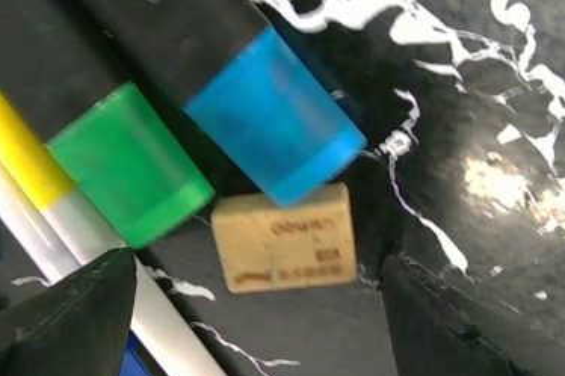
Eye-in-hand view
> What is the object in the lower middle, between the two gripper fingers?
A tan eraser-like block
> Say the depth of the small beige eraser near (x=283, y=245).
14.1 cm
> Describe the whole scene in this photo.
Several pen-like items lie on a black marbled surface with white veins, including two dark ones with green and blue ends and a white and yellow one. A small tan block with printing on it sits by the blue end. Dark gripper fingers reach in from the lower left and lower right.
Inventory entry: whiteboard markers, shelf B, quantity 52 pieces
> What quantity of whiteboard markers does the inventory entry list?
52 pieces
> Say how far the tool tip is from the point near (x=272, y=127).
4.0 cm
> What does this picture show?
A gripper's view of markers or similar pens and a small tan block on a black and white marbled surface.
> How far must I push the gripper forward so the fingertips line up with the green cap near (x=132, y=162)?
0.9 cm
